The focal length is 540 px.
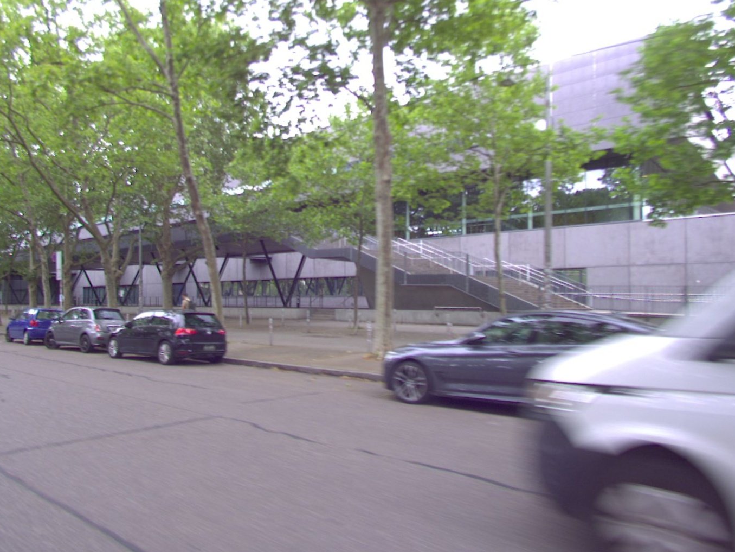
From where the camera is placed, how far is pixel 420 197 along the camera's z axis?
66.8 feet

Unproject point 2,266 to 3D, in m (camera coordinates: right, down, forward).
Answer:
(-39.94, -1.00, 56.51)

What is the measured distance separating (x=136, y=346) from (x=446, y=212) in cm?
1218

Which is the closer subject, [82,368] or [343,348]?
[82,368]

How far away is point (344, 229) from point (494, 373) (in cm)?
2020

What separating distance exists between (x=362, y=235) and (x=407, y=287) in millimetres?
6055

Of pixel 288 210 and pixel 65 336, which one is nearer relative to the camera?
pixel 65 336

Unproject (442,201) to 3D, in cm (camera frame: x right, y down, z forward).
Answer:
(328, -318, 2424)

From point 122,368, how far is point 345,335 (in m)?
10.6

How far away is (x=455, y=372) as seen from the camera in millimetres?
7958

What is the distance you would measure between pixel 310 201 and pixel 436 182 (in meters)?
6.54

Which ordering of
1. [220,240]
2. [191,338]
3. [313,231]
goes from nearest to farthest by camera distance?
[191,338], [313,231], [220,240]

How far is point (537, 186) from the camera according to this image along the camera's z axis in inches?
888

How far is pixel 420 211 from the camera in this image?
20.5 metres

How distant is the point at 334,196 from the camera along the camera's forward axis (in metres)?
21.2

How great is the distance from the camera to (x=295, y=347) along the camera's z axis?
17397 millimetres

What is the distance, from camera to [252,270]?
181 feet

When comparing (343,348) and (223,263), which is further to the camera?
(223,263)

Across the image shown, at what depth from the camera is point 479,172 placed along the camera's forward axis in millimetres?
20630

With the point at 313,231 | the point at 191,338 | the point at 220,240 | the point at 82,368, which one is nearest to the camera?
the point at 82,368

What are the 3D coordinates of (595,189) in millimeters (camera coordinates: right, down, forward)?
(15814, -5820, 39226)

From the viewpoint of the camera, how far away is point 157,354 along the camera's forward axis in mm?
13652

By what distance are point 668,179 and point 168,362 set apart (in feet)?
47.2
